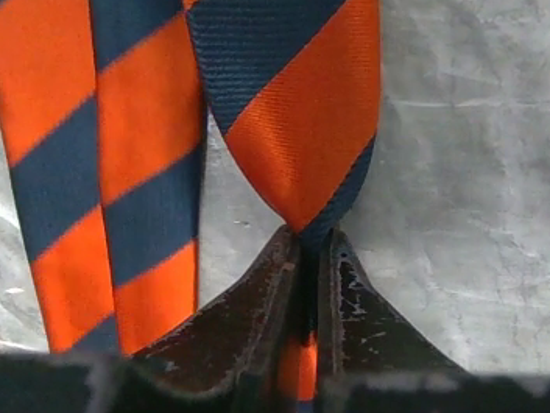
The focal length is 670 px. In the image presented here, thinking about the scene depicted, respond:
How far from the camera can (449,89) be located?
0.127 meters

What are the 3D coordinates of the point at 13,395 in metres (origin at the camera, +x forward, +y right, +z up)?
(0.036, -0.013, -0.009)

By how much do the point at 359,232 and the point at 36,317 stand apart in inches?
3.69

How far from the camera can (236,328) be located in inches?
3.57

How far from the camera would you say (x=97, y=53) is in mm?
138

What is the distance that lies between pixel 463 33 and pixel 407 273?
2.32 inches

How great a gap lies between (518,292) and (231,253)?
6.7cm

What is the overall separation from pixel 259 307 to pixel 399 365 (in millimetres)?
27

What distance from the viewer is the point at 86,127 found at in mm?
148

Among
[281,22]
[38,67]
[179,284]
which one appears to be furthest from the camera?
[179,284]

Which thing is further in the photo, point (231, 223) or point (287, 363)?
point (231, 223)

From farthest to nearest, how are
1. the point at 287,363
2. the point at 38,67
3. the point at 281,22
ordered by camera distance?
the point at 38,67 → the point at 281,22 → the point at 287,363

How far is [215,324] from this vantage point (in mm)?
92

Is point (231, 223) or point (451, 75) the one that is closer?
point (451, 75)

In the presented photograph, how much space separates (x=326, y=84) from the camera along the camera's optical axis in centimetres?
12.5

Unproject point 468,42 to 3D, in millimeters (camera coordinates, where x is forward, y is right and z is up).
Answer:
(121, 36, 31)

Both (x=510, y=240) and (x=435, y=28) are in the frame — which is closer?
(x=435, y=28)

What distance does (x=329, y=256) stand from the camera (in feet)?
0.401

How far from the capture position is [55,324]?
181 mm

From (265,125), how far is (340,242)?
0.088ft

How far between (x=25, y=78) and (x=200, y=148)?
3.8 centimetres

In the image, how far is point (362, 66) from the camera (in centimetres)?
12.4

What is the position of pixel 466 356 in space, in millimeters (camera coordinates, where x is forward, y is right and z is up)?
(166, 48, -37)
